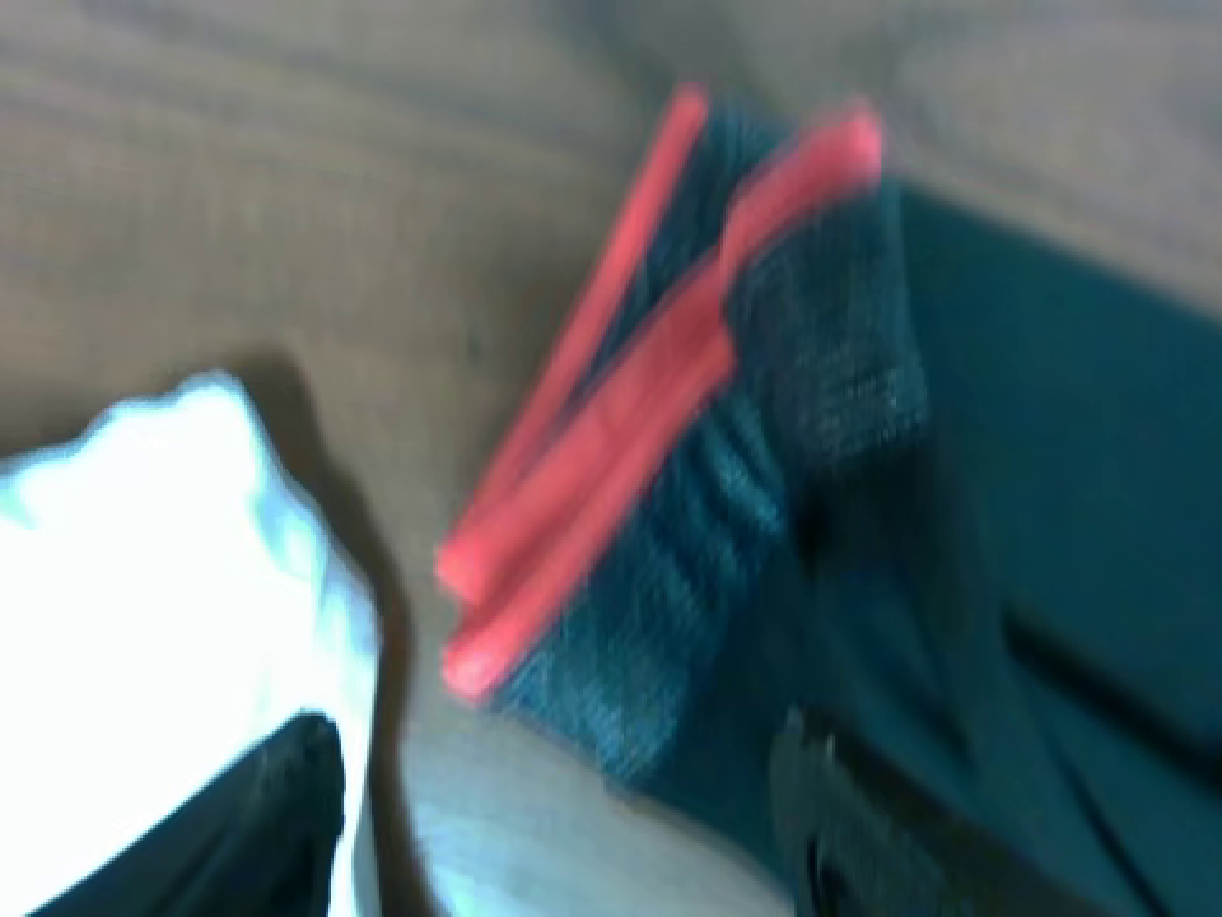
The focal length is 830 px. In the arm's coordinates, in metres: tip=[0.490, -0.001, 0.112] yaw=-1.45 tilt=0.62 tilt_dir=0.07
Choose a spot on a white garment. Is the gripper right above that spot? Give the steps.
White garment: pixel (42, 638)
Going straight down, the gripper lands at: (542, 668)
Offset right in the picture ≈ -0.102 m
Offset up in the picture ≈ 0.008 m
Picture right, in the arm's axes = (cos(yaw), sin(yaw)) = (cos(-1.45), sin(-1.45)) = (0.121, -0.993)
Picture up, in the arm's axes = (-sin(yaw), cos(yaw)) = (0.993, 0.121)
Move = offset right · picture right + offset up · picture up = -0.102 · (0.121, -0.993) + 0.008 · (0.993, 0.121) = (-0.004, 0.102) m
Target = tip + move = (0.490, -0.001) + (-0.004, 0.102) = (0.486, 0.101) m
Distance to move = √((-0.004)² + 0.102²) = 0.102 m
Lined up (within 0.02 m)? 0.102 ≥ 0.02, so no
